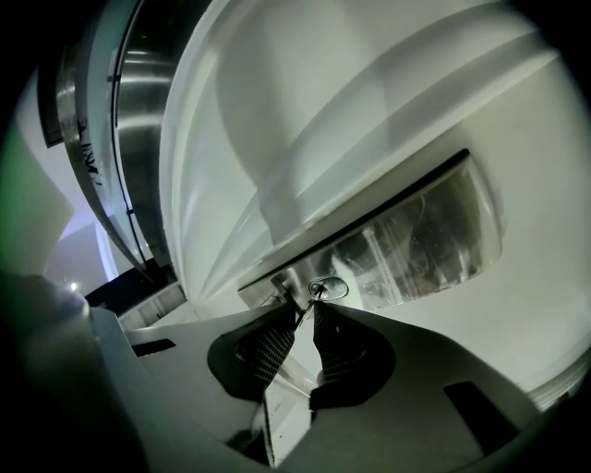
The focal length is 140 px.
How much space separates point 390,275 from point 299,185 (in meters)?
0.078

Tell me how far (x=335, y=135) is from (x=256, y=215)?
61 mm

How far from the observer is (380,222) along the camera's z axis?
69 millimetres

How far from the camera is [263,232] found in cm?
8.9

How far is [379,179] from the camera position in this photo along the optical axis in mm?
67

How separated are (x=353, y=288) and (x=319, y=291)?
3.2 centimetres

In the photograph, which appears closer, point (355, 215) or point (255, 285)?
point (355, 215)

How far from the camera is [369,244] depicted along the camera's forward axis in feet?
0.254

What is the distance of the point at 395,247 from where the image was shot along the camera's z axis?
0.070 metres

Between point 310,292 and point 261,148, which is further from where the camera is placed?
point 310,292

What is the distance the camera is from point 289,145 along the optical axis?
0.180ft

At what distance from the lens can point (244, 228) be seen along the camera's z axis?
0.095 meters

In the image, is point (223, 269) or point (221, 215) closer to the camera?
point (221, 215)

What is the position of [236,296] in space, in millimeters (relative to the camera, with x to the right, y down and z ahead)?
(-116, 116, 240)

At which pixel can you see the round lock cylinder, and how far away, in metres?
[330,288], 0.108 metres

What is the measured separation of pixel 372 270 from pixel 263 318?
77 millimetres

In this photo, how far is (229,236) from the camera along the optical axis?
108 mm

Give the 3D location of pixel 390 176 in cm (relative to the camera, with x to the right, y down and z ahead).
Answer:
(4.9, -3.1, 6.4)
